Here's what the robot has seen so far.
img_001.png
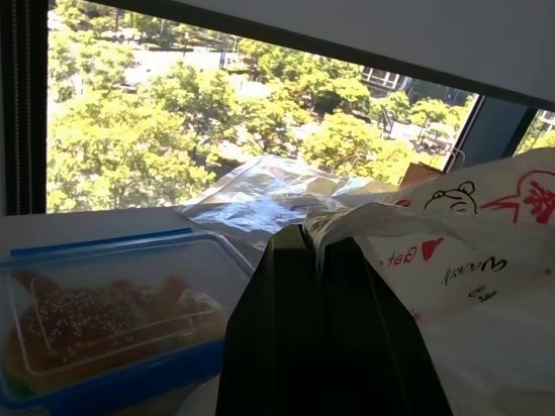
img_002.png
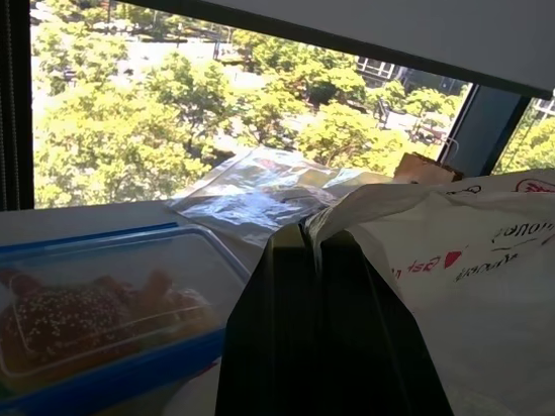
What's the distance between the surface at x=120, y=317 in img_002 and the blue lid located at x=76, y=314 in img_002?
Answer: I'd say 3.0 cm.
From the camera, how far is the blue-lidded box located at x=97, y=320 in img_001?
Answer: Roughly 27.6 cm from the viewpoint.
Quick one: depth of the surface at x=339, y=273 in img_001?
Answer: It's roughly 7.1 cm from the lens.
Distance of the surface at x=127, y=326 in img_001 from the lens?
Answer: 27.7 cm.
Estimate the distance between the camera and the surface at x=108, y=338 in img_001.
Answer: It's roughly 26.4 cm from the lens.
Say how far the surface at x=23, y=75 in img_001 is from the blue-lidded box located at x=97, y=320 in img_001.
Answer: 39.7 cm
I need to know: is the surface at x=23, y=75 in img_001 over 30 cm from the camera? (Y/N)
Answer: Y
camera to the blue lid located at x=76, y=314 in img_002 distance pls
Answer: The camera is 27.5 cm from the blue lid located at x=76, y=314 in img_002.
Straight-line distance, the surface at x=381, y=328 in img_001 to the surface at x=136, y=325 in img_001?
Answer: 25.5 cm
